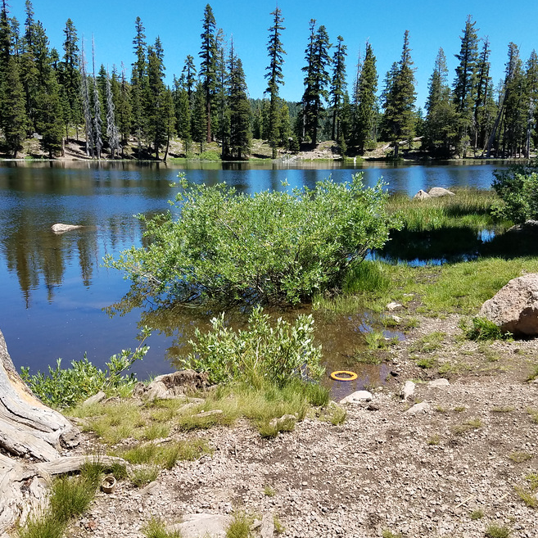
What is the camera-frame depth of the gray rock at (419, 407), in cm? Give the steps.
Edge pixels: (405, 412), (429, 405)
Actual span parallel to the image plane ≈ 28.9 cm
Span in the image = √((429 - 405)² + (412 - 405)²) = 25 px
Focal length ≈ 480 px
Depth = focal length · actual span / span in the image = 480 · 28.9 / 25 = 554.9 cm
